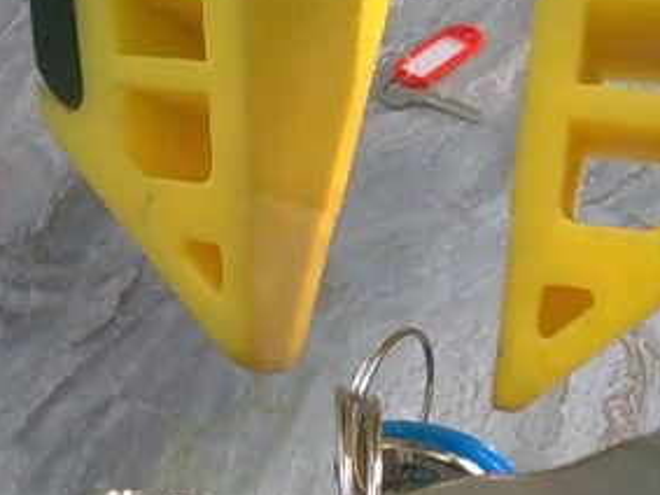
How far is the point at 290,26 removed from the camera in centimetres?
10.2

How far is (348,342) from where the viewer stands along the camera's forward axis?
1.050 feet

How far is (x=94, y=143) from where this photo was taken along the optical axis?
0.328 ft

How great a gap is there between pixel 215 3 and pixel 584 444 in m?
0.22

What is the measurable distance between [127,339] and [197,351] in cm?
3.0

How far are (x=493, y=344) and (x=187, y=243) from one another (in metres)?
0.22

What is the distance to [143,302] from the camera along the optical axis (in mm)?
353

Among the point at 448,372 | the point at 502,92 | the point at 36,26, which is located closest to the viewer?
the point at 36,26

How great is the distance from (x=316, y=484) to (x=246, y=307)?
0.651ft

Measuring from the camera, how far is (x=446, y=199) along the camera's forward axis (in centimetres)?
35.6

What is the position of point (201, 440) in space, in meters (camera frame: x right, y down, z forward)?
(-0.043, 0.064, 0.307)

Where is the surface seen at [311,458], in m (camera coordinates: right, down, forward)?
(-0.006, 0.067, 0.293)

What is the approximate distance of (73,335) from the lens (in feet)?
1.15

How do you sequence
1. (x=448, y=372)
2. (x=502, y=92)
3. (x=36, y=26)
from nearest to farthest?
(x=36, y=26) < (x=448, y=372) < (x=502, y=92)

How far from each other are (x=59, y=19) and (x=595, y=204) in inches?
10.76

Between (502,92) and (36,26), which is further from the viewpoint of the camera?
(502,92)

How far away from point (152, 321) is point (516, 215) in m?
0.28

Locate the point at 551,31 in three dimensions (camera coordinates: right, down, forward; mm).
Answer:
(20, -19, 80)

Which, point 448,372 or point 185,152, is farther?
point 448,372

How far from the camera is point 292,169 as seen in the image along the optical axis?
0.350 feet

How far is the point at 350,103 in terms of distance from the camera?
0.409ft

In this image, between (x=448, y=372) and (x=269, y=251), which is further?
(x=448, y=372)

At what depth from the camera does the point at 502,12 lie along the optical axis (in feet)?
1.40
